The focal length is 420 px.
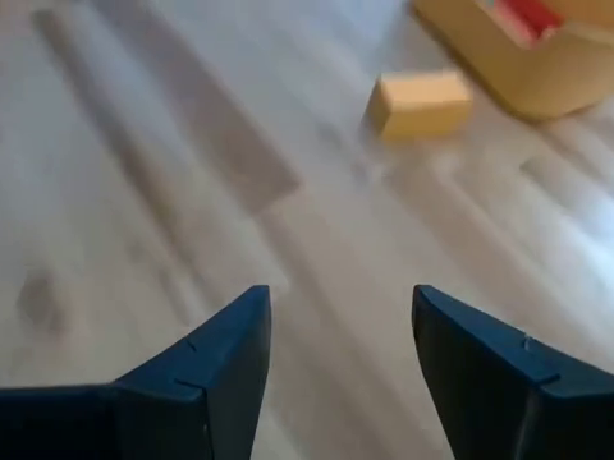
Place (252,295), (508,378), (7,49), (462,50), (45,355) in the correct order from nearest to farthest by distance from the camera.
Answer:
(508,378)
(252,295)
(45,355)
(7,49)
(462,50)

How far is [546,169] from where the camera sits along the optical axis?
29.0 centimetres

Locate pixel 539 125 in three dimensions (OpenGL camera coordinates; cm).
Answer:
(17.5, 7.9, -31.3)

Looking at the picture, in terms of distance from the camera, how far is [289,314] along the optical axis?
8.32 inches

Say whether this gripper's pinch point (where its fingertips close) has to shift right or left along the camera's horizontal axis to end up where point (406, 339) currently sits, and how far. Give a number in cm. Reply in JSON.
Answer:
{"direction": "right", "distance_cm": 4.0}

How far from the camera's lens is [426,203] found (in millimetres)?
260

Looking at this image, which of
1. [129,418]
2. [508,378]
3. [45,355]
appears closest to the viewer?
[129,418]

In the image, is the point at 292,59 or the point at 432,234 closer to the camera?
the point at 432,234

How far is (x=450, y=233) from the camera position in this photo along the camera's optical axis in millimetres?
251

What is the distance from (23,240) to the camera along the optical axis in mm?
212

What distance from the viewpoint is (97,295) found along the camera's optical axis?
0.665 feet

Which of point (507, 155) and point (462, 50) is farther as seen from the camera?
point (462, 50)

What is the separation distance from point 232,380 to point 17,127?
0.253 m

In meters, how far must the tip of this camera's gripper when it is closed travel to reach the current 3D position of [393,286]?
0.125

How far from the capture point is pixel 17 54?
0.277 meters

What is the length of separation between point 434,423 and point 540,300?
99 mm

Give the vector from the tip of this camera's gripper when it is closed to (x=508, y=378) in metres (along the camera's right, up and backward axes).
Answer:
(0.020, -0.004, 0.046)

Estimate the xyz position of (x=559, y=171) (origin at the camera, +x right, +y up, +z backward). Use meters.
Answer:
(0.177, 0.041, -0.290)

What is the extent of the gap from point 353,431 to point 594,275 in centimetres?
17.7

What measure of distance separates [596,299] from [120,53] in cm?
34.6

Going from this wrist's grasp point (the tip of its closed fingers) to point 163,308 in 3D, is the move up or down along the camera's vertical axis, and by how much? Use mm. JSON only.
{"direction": "down", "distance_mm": 20}

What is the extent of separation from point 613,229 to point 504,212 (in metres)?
0.075

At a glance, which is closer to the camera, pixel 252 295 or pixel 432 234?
pixel 252 295

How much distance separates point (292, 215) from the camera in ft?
0.794

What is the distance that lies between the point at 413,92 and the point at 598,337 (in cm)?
17.9

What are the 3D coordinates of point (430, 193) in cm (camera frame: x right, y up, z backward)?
(7.8, 2.3, -26.4)

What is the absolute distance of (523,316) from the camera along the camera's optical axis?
0.752 ft
